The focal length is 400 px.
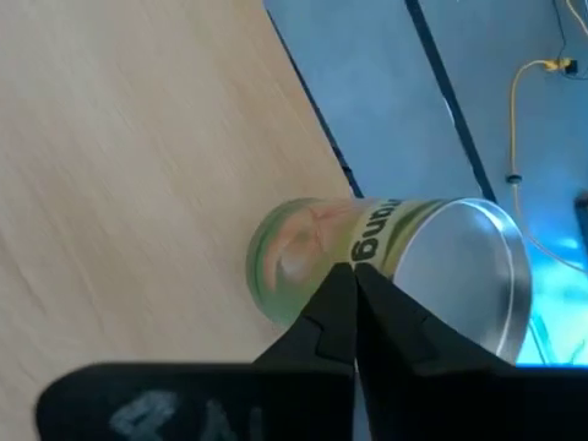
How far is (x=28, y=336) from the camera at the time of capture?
0.492ft

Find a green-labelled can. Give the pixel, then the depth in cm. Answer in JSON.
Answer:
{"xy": [384, 256], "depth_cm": 11.5}

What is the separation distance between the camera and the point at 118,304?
164 millimetres

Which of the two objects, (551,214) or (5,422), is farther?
(551,214)

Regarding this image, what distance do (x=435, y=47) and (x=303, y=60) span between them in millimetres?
636

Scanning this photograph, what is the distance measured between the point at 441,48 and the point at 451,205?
5.662ft

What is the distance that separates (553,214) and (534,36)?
90.8 centimetres

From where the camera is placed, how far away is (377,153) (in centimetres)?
147.0

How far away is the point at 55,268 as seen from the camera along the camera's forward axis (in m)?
0.153

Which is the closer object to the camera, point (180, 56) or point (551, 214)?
point (180, 56)

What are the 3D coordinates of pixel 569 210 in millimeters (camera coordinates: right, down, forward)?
(1505, -57, 2106)

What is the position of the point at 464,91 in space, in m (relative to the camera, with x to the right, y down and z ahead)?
(0.735, -0.556, 1.676)

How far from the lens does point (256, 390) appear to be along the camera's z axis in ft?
0.112

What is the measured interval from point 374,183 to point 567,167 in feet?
4.398

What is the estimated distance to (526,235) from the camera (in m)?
1.930

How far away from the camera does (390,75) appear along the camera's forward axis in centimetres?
147.6

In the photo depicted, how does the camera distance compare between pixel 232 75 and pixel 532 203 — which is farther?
pixel 532 203

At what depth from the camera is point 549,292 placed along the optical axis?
2.058 m
